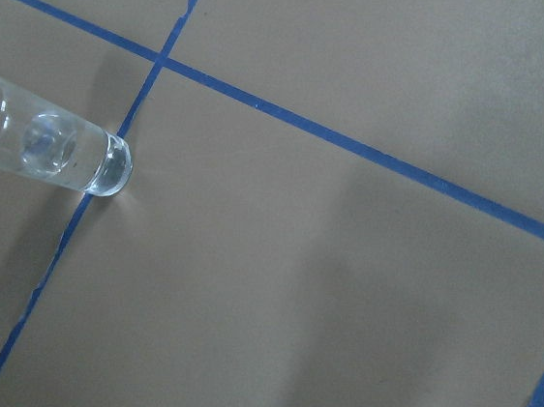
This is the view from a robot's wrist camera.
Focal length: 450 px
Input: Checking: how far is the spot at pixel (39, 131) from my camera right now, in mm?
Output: 315 mm, roughly.
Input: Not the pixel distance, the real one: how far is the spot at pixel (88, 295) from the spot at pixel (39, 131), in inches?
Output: Just about 6.6 in.
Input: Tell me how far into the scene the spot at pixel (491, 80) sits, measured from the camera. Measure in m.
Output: About 0.343 m.
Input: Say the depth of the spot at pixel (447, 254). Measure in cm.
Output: About 33.5 cm from the camera.
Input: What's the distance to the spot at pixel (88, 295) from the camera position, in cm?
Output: Looks like 41.3 cm.
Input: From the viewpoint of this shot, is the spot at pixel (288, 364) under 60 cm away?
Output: yes
